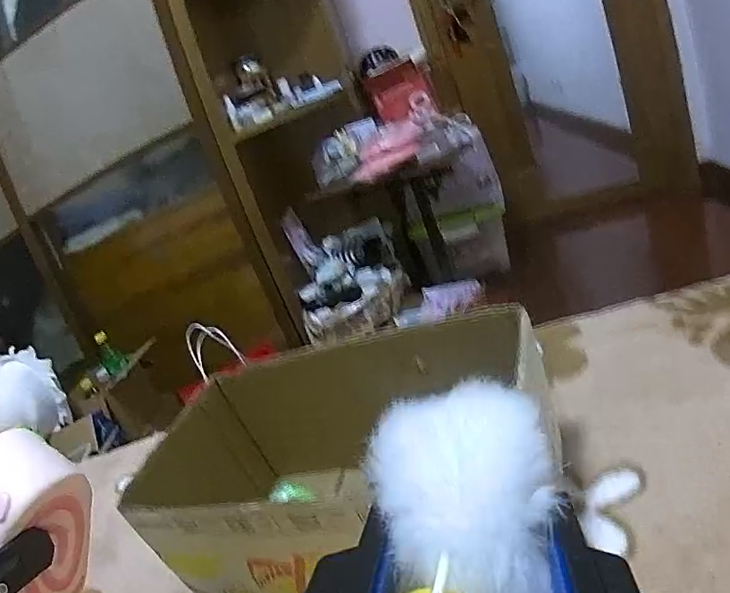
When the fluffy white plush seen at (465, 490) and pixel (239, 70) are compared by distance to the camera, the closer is the fluffy white plush seen at (465, 490).
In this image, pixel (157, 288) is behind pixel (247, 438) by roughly 3.9 ft.
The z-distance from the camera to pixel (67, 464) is 0.7 ft.
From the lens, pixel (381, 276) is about 4.8 ft away.
